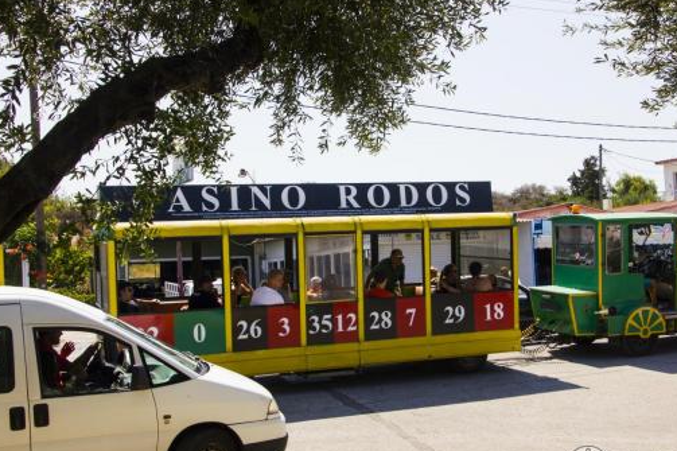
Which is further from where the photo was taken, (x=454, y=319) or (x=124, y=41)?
(x=454, y=319)

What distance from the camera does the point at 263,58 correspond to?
16.7 ft

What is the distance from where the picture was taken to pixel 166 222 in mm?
10709

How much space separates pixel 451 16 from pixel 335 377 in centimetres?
767

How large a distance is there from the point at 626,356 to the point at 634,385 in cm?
269

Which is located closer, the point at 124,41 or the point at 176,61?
the point at 176,61

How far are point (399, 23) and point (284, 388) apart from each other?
23.8 ft

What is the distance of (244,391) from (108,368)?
1203 millimetres

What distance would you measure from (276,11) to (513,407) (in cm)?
652

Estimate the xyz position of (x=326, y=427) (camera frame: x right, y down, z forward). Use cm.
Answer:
(-14, 243, 903)

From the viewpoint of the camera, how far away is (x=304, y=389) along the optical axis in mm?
11587

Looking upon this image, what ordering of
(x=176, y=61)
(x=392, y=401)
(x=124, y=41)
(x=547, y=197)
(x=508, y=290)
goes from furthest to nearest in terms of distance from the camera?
(x=547, y=197) → (x=508, y=290) → (x=392, y=401) → (x=124, y=41) → (x=176, y=61)

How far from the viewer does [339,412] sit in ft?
32.2

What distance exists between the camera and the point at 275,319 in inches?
436

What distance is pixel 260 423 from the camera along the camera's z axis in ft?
22.3

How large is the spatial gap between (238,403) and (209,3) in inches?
135

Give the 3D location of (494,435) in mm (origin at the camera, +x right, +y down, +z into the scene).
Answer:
(1744, 2346, 8335)

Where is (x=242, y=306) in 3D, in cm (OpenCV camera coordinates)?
(-141, 119, 1115)

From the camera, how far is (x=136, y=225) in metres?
4.45

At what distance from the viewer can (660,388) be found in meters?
10.5

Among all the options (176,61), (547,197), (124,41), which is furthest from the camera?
(547,197)

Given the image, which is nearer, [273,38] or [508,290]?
[273,38]

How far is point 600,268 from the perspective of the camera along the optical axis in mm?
13252
